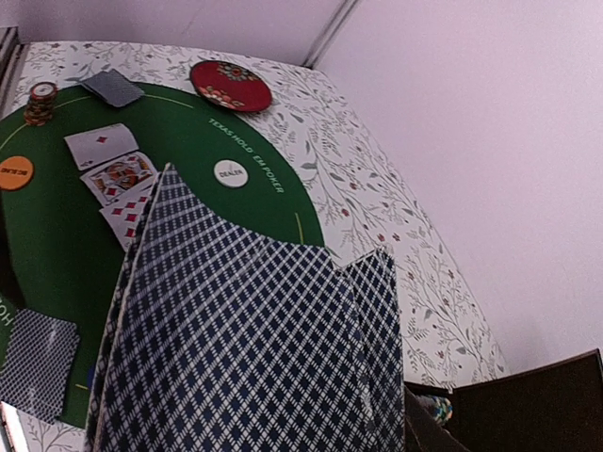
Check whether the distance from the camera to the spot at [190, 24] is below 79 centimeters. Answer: Yep
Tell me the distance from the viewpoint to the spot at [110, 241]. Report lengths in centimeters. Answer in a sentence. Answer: The range from the camera to the spot at [110, 241] is 28.8 centimeters.
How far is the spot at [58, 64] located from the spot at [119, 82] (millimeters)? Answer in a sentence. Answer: In the real scene, the spot at [58, 64] and the spot at [119, 82] are separated by 128 millimeters, point to point.
